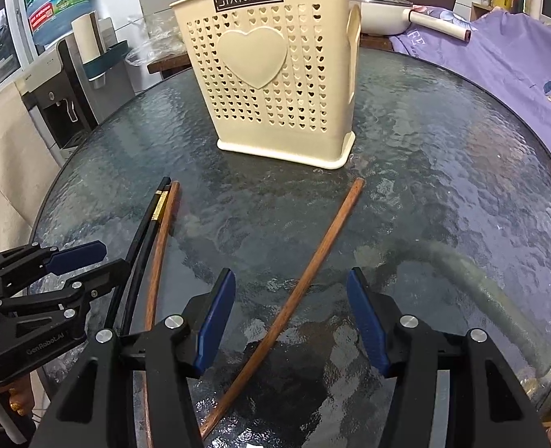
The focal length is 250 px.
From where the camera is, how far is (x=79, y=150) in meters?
0.344

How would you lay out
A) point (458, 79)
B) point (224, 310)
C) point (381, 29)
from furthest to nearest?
1. point (381, 29)
2. point (458, 79)
3. point (224, 310)

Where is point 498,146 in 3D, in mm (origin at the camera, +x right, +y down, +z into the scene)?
(272, -90, 204)

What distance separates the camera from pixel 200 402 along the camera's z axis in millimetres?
114

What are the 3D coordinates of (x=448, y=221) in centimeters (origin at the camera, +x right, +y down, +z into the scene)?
(13.3, 0.0, 16.1)

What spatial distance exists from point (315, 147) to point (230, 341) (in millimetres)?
160

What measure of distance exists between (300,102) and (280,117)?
0.077ft

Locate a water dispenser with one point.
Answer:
[56, 79]

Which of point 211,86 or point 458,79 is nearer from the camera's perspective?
point 211,86

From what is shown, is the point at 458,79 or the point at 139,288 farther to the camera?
the point at 458,79

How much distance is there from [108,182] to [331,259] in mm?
269

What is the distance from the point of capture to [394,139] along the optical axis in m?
0.227

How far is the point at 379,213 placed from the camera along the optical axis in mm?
176

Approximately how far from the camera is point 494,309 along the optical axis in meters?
0.114

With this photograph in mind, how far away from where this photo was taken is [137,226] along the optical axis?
20.4 centimetres

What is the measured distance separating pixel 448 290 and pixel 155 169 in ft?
0.961

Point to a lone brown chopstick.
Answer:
[311, 267]

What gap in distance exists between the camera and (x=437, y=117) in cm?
24.8

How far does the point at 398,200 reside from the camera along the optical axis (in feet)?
0.592
